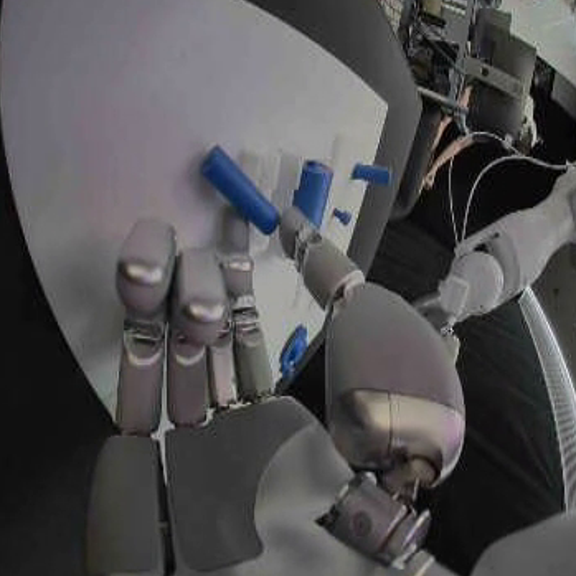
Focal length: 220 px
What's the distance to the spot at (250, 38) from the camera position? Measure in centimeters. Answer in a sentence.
It's 8.3 cm away.
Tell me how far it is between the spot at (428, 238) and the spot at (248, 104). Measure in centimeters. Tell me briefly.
Approximately 331.6 cm.
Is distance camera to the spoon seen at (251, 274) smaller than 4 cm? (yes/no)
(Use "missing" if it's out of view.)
missing
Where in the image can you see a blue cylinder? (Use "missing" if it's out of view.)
(241, 188)
